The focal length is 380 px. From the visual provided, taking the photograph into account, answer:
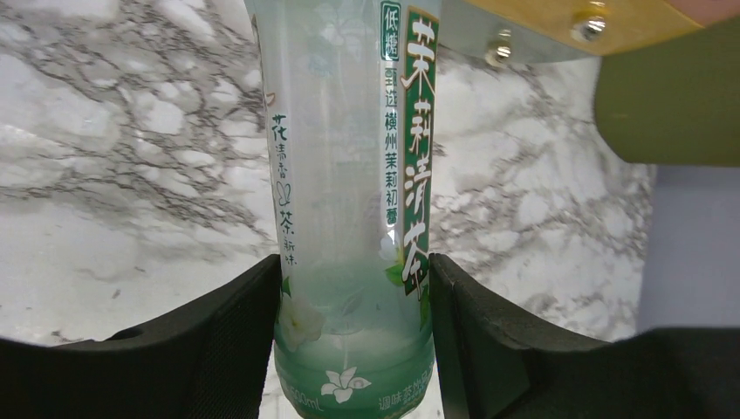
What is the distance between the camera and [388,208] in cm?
10.8

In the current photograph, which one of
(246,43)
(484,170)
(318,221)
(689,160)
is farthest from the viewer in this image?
(689,160)

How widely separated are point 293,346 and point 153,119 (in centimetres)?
20.0

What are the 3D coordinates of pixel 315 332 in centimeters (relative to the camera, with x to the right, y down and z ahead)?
(-1.7, 3.5, 11.3)

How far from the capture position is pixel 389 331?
0.116 metres

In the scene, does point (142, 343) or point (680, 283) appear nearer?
point (142, 343)

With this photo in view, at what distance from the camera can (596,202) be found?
585 mm

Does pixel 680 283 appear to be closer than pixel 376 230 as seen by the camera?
No

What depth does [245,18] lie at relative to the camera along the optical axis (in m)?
0.269

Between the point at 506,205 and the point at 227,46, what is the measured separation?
0.344 m

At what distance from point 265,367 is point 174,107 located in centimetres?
20.1

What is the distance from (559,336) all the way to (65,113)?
0.892 feet

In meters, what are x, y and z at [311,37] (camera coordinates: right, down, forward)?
(-0.015, -0.044, 0.093)

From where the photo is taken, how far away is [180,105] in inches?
9.86

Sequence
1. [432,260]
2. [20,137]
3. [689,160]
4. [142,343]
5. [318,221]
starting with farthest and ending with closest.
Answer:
[689,160] → [20,137] → [432,260] → [318,221] → [142,343]

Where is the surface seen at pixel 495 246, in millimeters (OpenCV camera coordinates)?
(146, 39, 452)

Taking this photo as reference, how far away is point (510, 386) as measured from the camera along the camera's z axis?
63mm

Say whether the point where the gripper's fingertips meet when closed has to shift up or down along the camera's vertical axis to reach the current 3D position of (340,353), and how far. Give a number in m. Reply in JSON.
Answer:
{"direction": "down", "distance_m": 0.024}

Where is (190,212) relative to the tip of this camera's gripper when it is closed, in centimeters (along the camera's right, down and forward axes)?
(-11.9, -2.0, 11.0)

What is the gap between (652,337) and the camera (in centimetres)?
3.7

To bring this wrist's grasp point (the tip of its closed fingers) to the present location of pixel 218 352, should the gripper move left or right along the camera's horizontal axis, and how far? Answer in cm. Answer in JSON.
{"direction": "left", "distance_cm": 2.6}

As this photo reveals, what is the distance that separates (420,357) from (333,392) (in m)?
0.030

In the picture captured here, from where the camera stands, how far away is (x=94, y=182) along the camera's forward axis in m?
0.228

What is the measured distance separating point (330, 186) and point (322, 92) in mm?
24

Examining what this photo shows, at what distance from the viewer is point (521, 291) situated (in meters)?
0.491

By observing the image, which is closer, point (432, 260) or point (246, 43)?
point (432, 260)

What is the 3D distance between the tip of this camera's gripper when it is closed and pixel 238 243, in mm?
160
